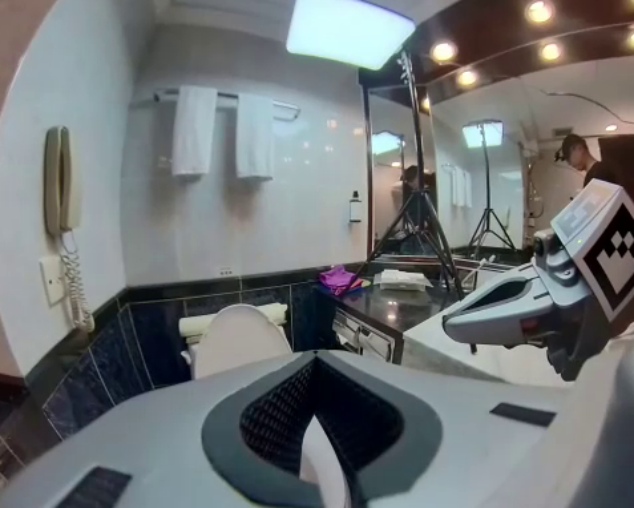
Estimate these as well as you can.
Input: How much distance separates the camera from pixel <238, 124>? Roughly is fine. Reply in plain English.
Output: About 66 centimeters from the camera.
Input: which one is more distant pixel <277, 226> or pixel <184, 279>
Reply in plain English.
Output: My answer is pixel <277, 226>.
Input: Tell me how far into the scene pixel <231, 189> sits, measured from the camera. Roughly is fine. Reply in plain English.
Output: Maybe 75 centimeters.
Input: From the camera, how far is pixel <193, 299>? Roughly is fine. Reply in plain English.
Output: It's 73 centimeters away.
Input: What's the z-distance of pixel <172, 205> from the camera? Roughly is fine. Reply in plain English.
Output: 65 centimeters from the camera.
